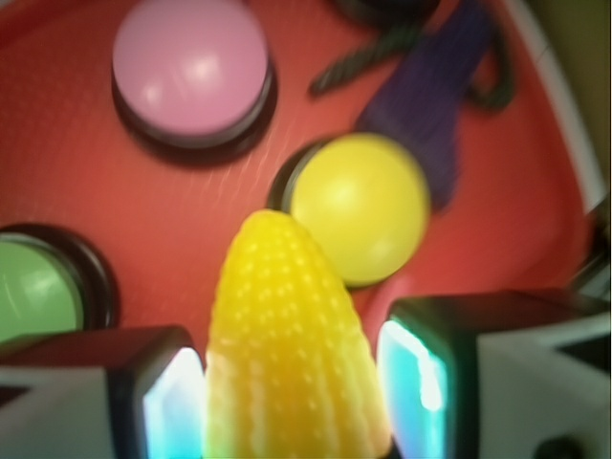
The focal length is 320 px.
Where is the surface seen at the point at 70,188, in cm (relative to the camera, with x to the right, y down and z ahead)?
(-11.4, -2.3, 15.7)

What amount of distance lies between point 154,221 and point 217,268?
0.041m

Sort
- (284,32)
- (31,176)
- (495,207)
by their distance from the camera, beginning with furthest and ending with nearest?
1. (495,207)
2. (284,32)
3. (31,176)

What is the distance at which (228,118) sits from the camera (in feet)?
0.474

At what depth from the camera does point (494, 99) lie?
0.204m

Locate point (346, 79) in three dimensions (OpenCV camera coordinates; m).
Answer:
(0.033, -0.091, 0.184)

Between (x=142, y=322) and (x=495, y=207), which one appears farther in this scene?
(x=495, y=207)

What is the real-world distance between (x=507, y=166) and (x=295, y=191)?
0.161 m

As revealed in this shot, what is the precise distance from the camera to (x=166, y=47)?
0.137m

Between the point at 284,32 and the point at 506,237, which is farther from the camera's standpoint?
the point at 506,237

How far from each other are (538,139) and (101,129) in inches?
11.25

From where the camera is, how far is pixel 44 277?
4.95 inches

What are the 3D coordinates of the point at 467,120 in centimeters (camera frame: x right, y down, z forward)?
(11.7, -7.5, 20.3)

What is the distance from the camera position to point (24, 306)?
0.123 metres

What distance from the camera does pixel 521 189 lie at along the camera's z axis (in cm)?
21.1

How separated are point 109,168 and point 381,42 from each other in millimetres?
171

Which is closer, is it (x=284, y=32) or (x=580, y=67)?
(x=284, y=32)

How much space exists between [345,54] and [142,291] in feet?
0.588

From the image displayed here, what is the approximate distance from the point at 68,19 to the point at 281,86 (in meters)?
0.125

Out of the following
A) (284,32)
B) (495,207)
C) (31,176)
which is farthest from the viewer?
(495,207)

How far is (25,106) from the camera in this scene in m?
0.153

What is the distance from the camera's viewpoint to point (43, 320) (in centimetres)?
12.5

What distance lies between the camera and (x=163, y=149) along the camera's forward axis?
16.3 cm
